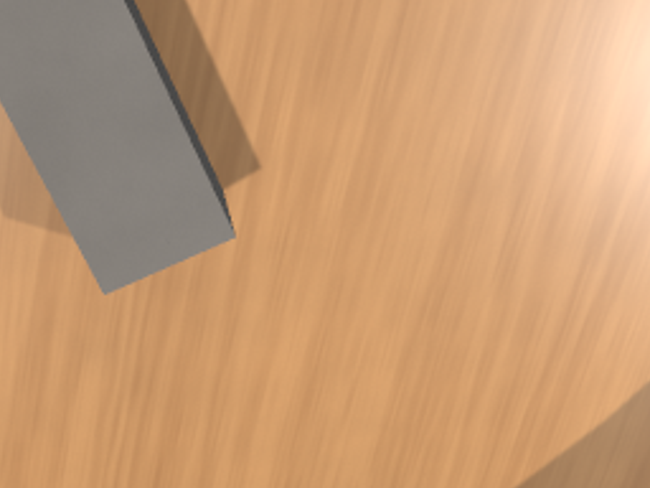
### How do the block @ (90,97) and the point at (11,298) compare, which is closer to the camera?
The block @ (90,97) is closest.

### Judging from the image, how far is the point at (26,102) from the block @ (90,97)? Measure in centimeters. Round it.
Straight line: 2 centimetres.

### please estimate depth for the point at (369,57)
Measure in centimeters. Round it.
Looks like 44 centimetres.

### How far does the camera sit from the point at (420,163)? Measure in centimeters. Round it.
I'd say 46 centimetres.

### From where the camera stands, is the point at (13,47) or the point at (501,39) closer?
The point at (13,47) sits closer.

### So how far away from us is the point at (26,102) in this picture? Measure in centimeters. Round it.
That's 39 centimetres.

